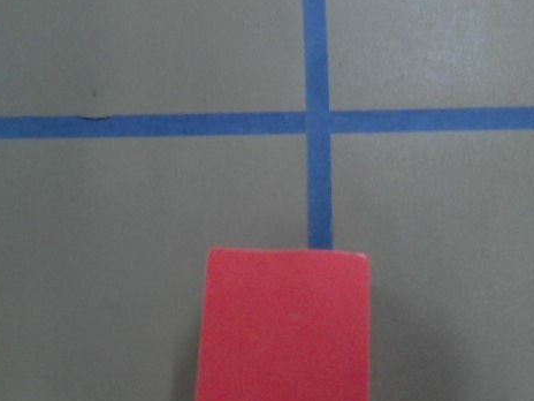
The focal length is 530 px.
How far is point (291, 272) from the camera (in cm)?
16.3
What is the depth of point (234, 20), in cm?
23.7
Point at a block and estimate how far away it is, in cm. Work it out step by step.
Location: (285, 315)
Edges: (202, 335), (368, 338)
Span in the image = √((368 - 202)² + (338 - 335)²) = 166 px
Actual span ≈ 5.0 cm
Depth = focal length · actual span / span in the image = 530 · 5.0 / 166 = 16.0 cm
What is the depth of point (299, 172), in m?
0.220
